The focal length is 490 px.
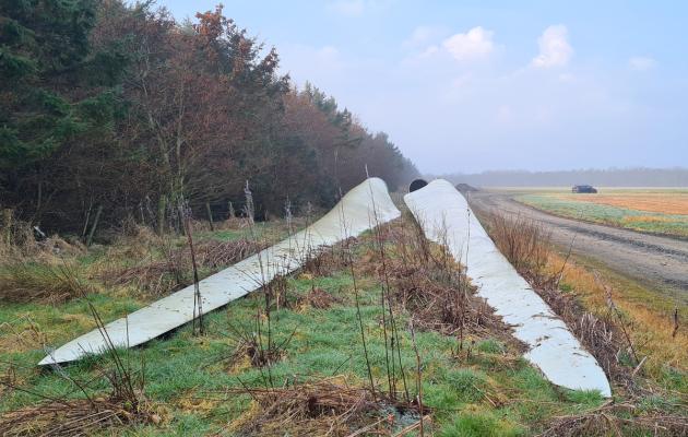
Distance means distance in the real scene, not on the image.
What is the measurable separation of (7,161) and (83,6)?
13.4ft

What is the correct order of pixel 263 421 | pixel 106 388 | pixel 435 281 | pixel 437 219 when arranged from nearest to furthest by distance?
pixel 263 421 → pixel 106 388 → pixel 435 281 → pixel 437 219

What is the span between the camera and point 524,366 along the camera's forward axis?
15.6ft

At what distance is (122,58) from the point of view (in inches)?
453

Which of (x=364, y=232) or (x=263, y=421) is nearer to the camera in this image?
(x=263, y=421)

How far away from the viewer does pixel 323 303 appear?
6.57m

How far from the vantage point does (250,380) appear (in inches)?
158

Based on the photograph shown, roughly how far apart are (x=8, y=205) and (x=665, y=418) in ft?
41.2

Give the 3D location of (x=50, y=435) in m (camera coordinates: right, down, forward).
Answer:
(-1.87, 1.39, 3.11)

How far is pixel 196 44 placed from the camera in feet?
65.3

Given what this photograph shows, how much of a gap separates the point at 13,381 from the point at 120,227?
31.3 ft

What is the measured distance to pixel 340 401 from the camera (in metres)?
3.44

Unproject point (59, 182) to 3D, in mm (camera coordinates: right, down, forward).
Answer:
(-6708, -837, 11484)

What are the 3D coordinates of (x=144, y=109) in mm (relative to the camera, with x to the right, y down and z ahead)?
(-5780, -3151, 14125)

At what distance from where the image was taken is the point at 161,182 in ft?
45.0

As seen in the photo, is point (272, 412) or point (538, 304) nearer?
point (272, 412)

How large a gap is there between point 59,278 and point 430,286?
208 inches

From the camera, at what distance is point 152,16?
16344 millimetres

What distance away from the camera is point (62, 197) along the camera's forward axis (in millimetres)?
12023

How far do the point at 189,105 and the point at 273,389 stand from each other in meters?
13.3

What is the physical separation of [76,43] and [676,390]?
12669 mm

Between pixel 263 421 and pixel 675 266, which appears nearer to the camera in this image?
pixel 263 421

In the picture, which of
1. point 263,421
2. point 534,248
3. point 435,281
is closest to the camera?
point 263,421
